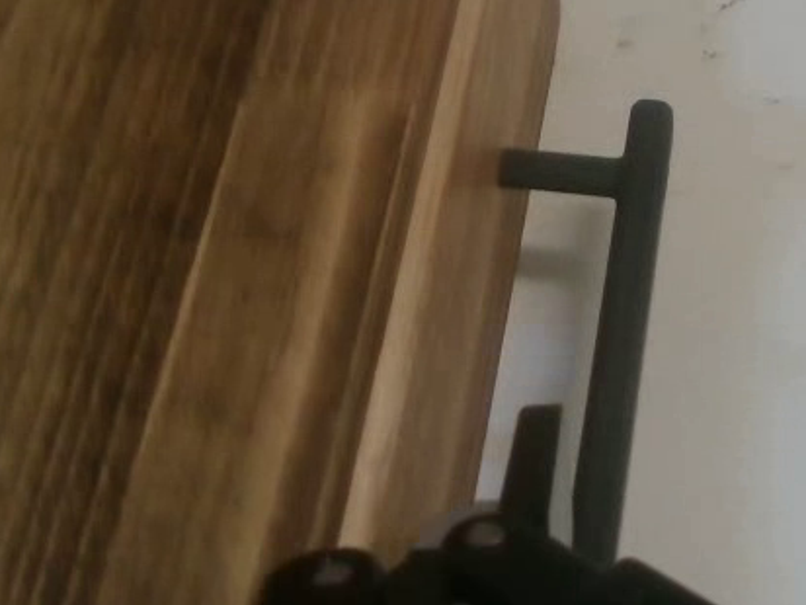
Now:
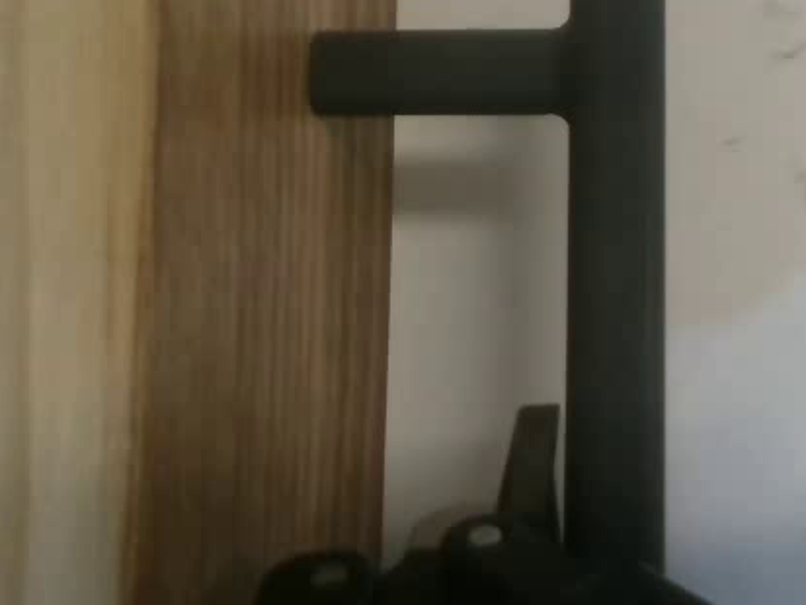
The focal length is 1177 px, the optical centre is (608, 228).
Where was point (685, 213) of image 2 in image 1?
[780, 304]
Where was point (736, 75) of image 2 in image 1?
out of view
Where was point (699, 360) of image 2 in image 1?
[782, 385]
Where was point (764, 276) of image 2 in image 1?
out of view
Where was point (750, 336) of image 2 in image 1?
out of view
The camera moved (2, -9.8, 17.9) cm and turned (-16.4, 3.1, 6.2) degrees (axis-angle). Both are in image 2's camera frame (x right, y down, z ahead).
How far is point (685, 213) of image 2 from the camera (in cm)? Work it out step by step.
In image 1: (780, 304)
Lens distortion: small
Corrected for the turn = (780, 304) rotated by (16.4, -3.1, -6.2) degrees = (707, -52)
Shift in y = -52 - 213 = -265 px
Pixels from centre = -52 - 228 = -280 px
Depth = (focal length × move down - pixels from centre × move ahead) / shift = (1177 × (-9.8) - (-280) × 17.9) / (-265) = (-11534.6 - (-5012)) / (-265) = -6522.6 / (-265) = 24.6 cm
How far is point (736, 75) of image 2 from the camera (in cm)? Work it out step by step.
In image 1: out of view, so can't triangulate
Estimated depth ≈ 24.9 cm
